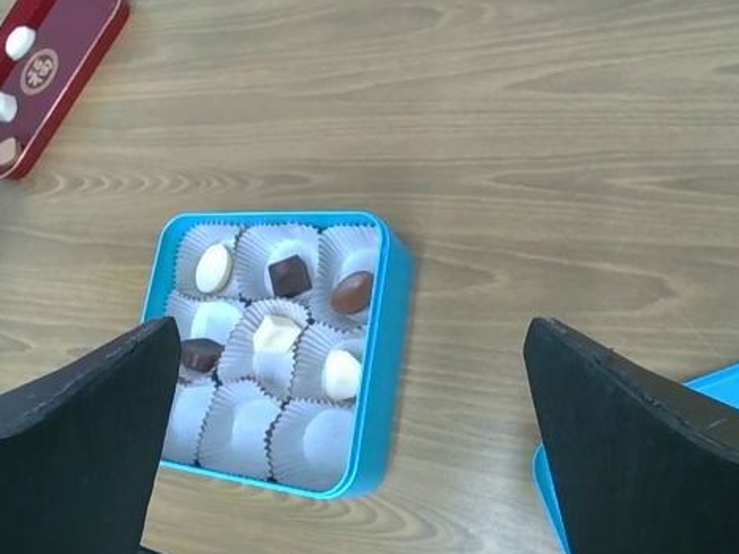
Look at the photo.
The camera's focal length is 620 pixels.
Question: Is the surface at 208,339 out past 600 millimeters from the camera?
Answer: no

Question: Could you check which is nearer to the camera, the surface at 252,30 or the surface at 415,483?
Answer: the surface at 415,483

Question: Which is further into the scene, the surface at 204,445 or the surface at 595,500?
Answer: the surface at 204,445

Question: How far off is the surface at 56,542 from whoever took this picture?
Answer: ~89 millimeters

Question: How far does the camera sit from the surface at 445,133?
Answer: ~470 millimeters

